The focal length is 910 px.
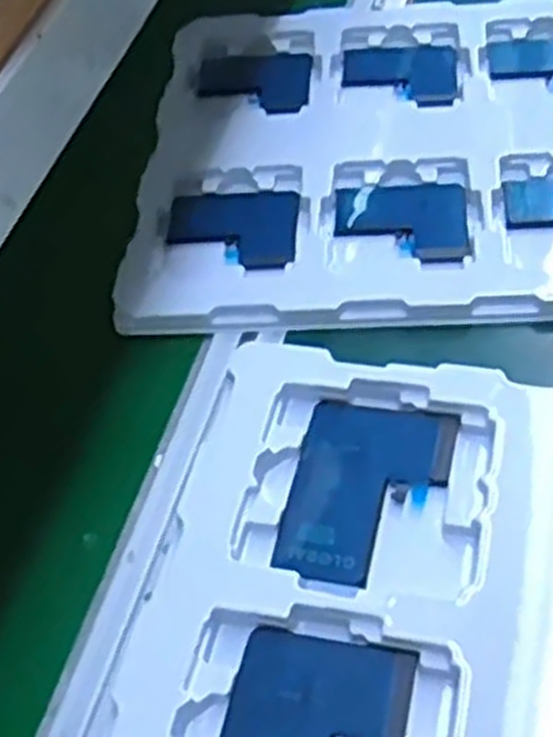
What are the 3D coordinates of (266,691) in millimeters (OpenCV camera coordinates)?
(-3, 112, 320)

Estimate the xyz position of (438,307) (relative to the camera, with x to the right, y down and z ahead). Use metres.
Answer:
(0.086, -0.033, 0.479)

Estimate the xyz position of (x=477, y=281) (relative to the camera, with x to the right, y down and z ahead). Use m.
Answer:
(0.109, -0.047, 0.484)

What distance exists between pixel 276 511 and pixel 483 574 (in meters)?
0.085

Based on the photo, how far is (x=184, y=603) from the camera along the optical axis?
339 mm

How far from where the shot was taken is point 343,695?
1.034ft

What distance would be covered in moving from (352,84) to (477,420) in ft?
1.050

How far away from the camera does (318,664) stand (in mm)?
323

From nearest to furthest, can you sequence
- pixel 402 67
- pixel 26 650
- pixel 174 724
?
pixel 174 724
pixel 26 650
pixel 402 67

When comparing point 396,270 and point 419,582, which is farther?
point 396,270

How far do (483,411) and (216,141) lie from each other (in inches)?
11.72

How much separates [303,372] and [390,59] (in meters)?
0.311

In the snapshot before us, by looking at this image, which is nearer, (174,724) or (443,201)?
(174,724)

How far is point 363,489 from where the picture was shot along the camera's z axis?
1.182 feet

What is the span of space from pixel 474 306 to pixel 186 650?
0.240 meters

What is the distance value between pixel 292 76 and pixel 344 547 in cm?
37.6

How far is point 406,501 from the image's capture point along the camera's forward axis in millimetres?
356

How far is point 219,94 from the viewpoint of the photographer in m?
0.613

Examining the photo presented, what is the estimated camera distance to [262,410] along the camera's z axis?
0.382 metres

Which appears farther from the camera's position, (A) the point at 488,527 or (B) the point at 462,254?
(B) the point at 462,254

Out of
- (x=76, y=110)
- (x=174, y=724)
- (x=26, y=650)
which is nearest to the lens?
(x=174, y=724)

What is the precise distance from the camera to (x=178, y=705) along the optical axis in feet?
1.040

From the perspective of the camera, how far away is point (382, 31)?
616mm
